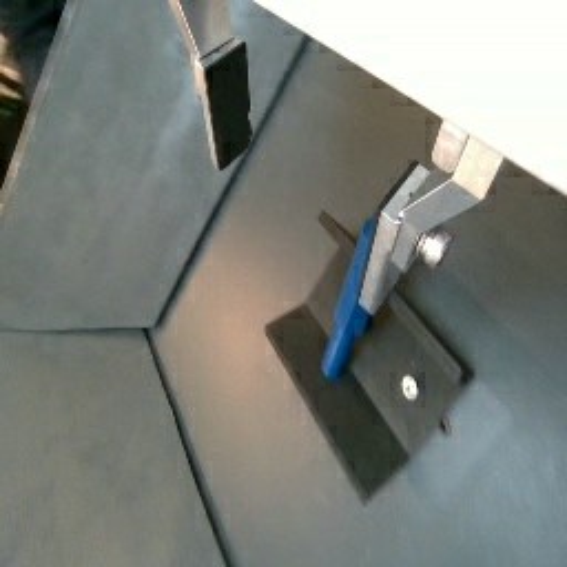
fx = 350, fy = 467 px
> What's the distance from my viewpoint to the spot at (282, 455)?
11.6 in.
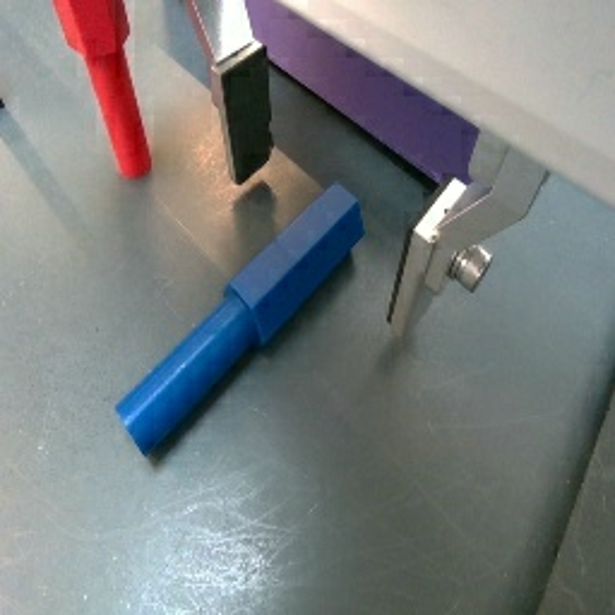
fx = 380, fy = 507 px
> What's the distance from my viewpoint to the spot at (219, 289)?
5.8 in.
